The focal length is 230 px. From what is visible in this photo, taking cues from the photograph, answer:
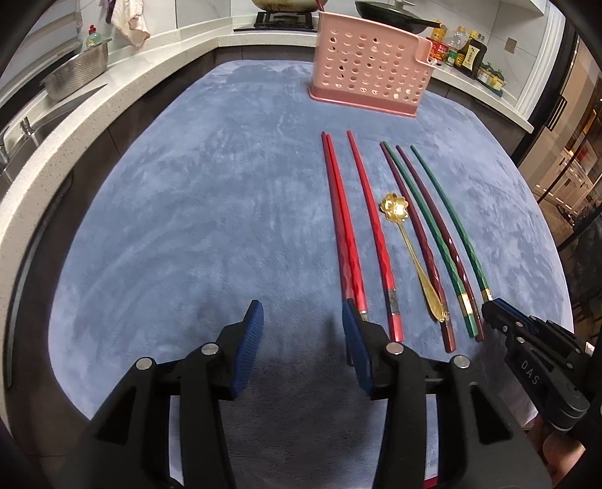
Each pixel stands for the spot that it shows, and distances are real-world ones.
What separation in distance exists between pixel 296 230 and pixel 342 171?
0.086 meters

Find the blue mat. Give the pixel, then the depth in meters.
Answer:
[187, 210], 0.182 meters

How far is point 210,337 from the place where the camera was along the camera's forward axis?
0.135m

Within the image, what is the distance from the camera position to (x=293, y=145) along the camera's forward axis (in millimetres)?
236

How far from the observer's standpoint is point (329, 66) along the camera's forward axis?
255 mm

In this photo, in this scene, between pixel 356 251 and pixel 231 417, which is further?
pixel 356 251

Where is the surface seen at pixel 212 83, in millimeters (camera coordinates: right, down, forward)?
(-164, -295, 328)

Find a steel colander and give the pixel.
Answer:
[75,71]

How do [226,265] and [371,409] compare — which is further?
[226,265]

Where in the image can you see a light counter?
(75, 127)

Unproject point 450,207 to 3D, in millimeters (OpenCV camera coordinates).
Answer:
(160, -39, 211)

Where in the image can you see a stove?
[278,18]

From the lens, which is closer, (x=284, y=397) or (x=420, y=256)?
(x=284, y=397)

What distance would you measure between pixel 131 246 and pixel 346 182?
206 mm

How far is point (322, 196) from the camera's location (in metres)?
0.201

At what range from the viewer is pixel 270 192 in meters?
0.199

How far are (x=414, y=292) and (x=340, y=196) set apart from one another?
0.102 meters

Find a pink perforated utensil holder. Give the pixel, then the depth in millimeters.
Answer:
[367,71], 255 millimeters

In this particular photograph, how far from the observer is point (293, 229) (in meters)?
0.181

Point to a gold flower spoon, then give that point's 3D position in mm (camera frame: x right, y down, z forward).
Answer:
(409, 245), at (93, 1, 183)

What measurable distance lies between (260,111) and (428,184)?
0.231 meters

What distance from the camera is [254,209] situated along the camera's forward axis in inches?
7.38

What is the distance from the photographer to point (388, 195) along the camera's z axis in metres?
0.198
